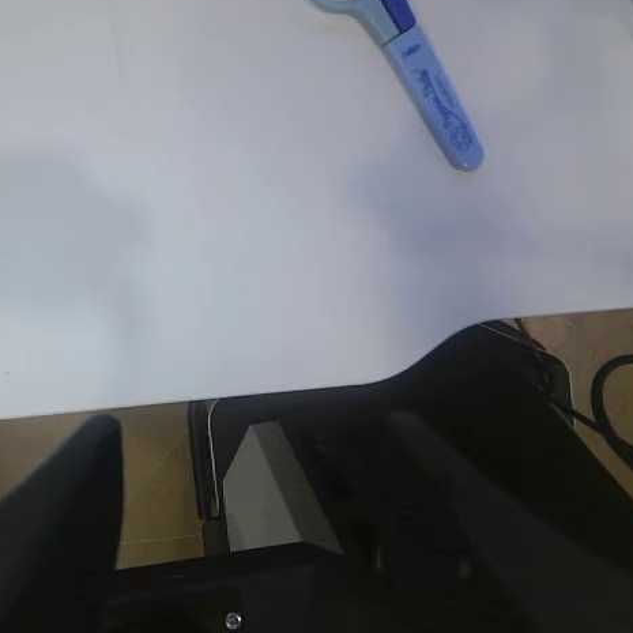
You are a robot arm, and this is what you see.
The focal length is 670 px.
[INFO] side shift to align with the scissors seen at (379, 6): Right 5.8 cm.
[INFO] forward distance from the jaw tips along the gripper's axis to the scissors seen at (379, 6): 22.0 cm.
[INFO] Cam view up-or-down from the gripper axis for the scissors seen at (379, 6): Up.
